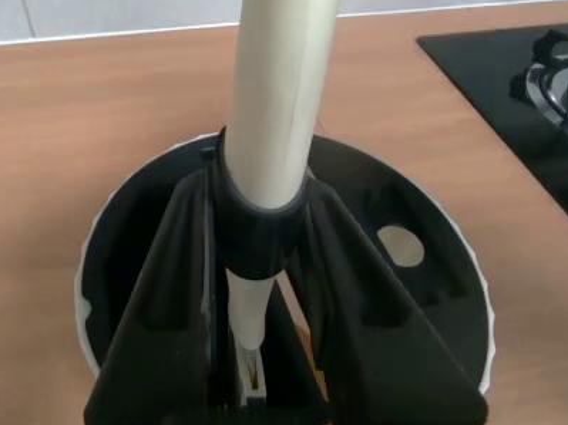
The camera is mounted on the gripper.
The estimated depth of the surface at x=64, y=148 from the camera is 40.9 cm.
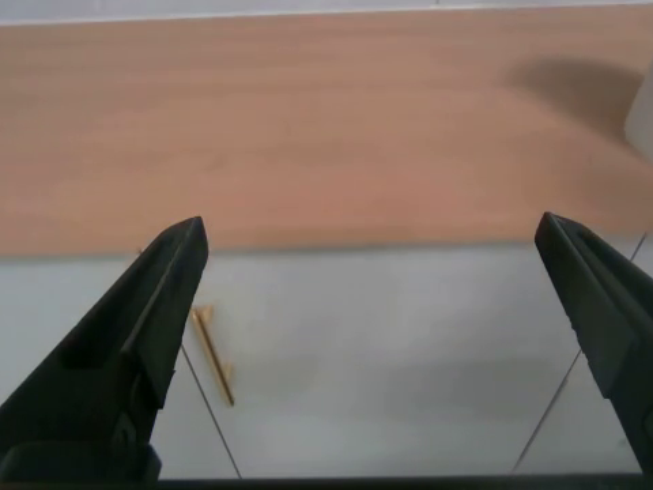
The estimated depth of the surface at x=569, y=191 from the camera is 29.1 cm.
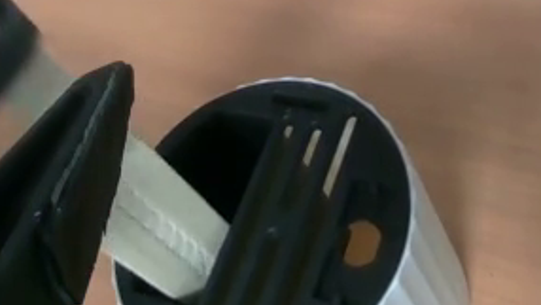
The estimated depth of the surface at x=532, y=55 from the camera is 48.1 cm.
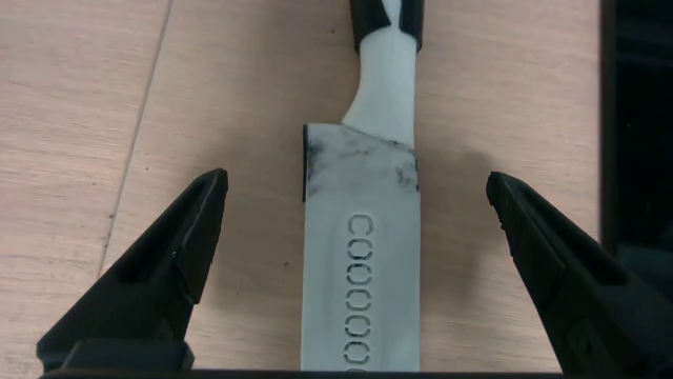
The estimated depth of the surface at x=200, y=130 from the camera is 13.7 cm.
